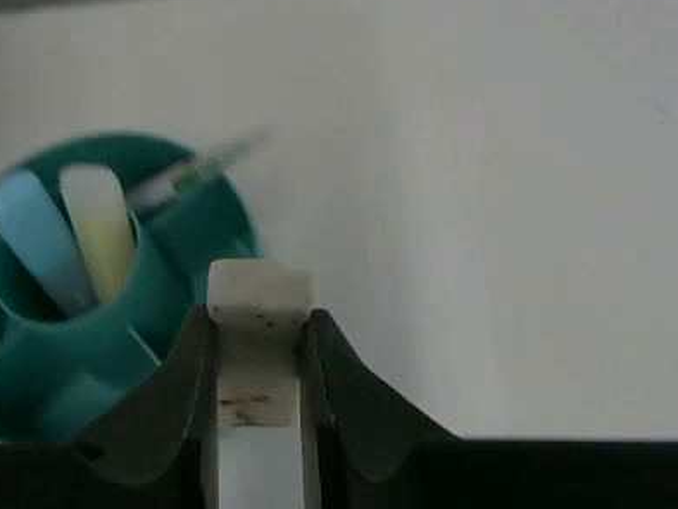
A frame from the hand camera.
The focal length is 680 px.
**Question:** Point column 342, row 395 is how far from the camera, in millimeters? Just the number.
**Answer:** 98

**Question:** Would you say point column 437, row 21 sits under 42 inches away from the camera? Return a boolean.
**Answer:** true

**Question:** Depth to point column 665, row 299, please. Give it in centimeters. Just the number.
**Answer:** 37.3

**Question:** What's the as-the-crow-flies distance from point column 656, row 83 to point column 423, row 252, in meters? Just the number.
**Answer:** 0.187

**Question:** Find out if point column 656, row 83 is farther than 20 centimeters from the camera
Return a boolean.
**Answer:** true

